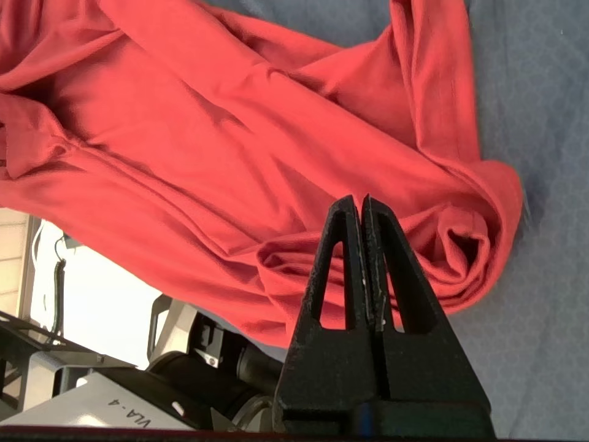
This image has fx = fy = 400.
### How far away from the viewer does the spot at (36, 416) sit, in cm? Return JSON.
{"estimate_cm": 41.6}

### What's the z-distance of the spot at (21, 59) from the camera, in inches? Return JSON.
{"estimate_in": 14.7}

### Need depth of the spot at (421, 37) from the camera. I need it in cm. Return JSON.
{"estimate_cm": 18.1}

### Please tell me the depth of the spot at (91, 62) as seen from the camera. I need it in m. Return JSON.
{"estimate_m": 0.326}

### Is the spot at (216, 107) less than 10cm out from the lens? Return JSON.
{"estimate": false}

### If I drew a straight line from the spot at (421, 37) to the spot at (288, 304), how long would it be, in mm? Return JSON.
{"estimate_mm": 156}

